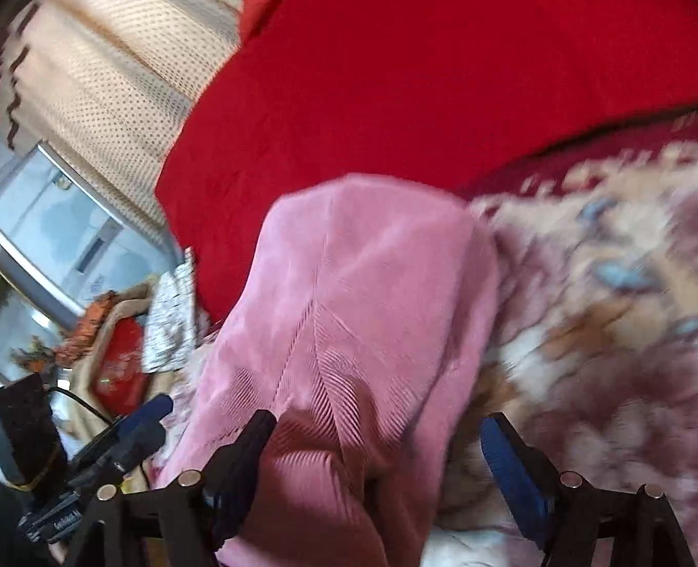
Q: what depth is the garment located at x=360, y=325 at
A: 0.140 metres
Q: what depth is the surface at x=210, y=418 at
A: 0.158 metres
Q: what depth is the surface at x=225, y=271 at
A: 0.757 metres
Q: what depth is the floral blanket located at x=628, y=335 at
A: 0.114 metres
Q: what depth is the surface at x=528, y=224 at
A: 0.225 metres
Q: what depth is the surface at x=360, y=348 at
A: 0.135 metres
